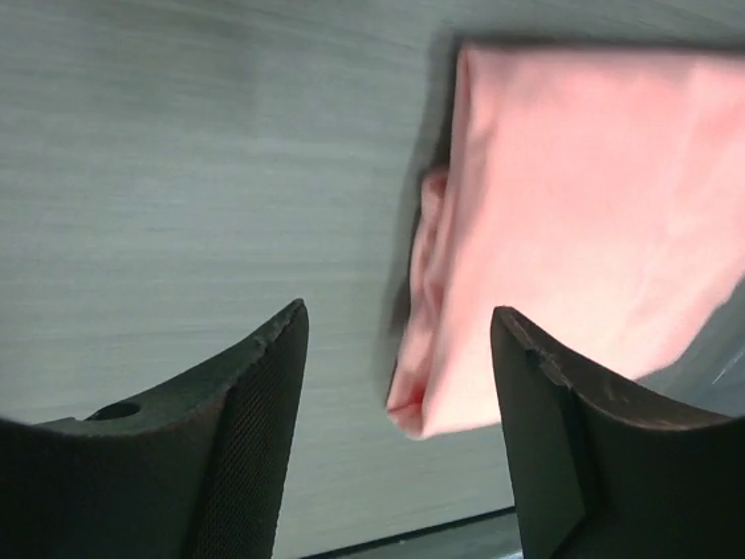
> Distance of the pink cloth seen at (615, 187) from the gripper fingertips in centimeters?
14.3 centimeters.
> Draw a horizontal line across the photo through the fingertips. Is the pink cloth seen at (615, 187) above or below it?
Above.
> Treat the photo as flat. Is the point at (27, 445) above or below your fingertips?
Below.
